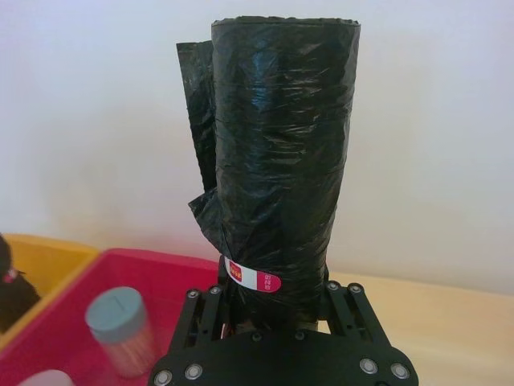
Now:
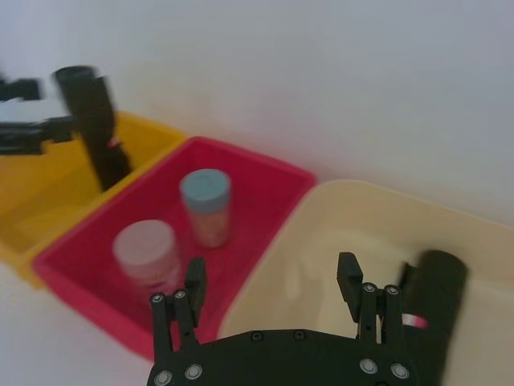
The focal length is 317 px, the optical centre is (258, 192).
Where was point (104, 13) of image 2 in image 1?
[63, 126]
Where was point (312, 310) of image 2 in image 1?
out of view
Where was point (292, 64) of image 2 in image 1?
hidden
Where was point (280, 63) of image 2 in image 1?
hidden
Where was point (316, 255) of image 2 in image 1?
hidden
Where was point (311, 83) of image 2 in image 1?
hidden
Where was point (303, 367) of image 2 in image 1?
on the gripper
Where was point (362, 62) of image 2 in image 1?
hidden
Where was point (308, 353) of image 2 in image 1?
on the gripper
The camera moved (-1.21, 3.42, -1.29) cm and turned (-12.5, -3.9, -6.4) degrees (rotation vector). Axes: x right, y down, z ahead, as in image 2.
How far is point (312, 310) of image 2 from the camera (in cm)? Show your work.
Match in image 1: out of view, so can't triangulate
Depth by eye ≈ 32.8 cm
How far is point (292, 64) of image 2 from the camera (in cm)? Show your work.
Match in image 1: hidden, so can't triangulate
Depth by eye ≈ 34.7 cm
